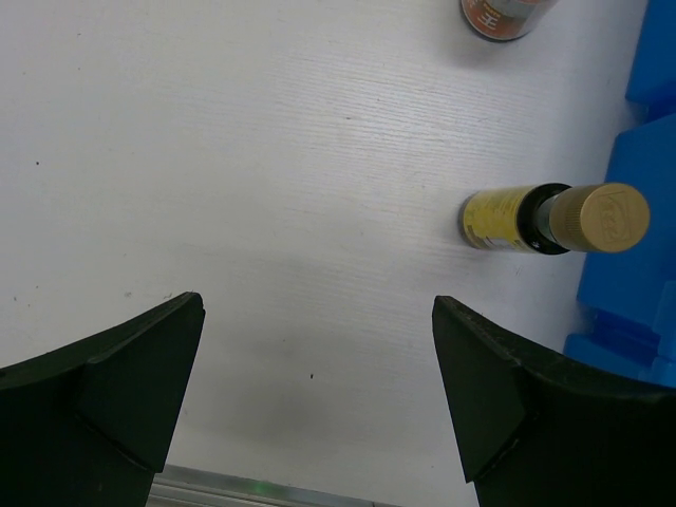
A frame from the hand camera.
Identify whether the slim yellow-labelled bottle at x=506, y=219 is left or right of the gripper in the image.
Right
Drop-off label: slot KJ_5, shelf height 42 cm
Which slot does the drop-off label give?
The label gives slot KJ_5.
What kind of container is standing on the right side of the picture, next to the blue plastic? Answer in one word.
Bottle
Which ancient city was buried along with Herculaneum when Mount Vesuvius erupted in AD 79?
Pompeii was buried by the eruption of Mount Vesuvius in AD 79.
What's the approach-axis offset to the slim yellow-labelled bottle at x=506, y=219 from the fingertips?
3.0 inches
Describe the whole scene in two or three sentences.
Two dark gripper fingers reach in from the bottom corners over a pale, mostly empty surface with a few small specks. A small bottle with a yellow label and a gold-coloured cap stands on the right, and part of another container shows at the top edge. Bright blue plastic runs along the right side.
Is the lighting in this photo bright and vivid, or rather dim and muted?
Rather dim and muted
